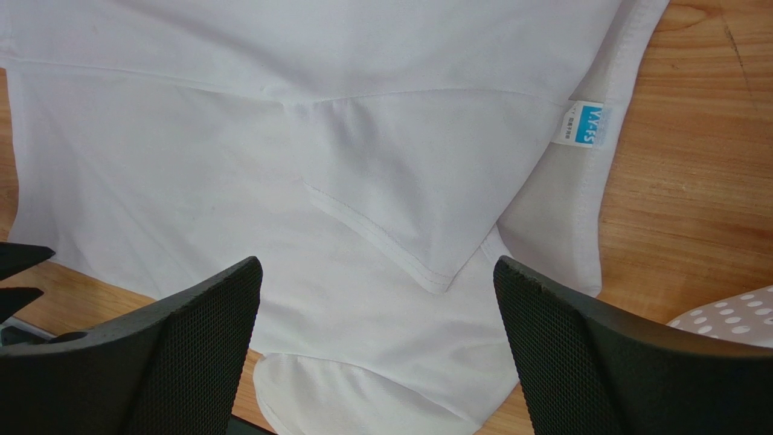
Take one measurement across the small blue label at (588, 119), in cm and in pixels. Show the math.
Real size ≈ 2.1 cm
Opposite edges: (583, 143), (592, 106)
Size in the image = √((592 − 583)² + (143 − 106)²) = 38 px
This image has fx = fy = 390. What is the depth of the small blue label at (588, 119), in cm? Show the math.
Depth = focal length × real size ÷ size in the image = 390 × 2.1 ÷ 38 = 21.6 cm
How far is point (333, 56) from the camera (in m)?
0.27
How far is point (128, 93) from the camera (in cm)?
35.2
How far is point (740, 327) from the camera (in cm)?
16.6
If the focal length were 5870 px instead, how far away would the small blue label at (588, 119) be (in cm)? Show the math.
Depth = focal length × real size ÷ size in the image = 5870 × 2.1 ÷ 38 = 324.4 cm
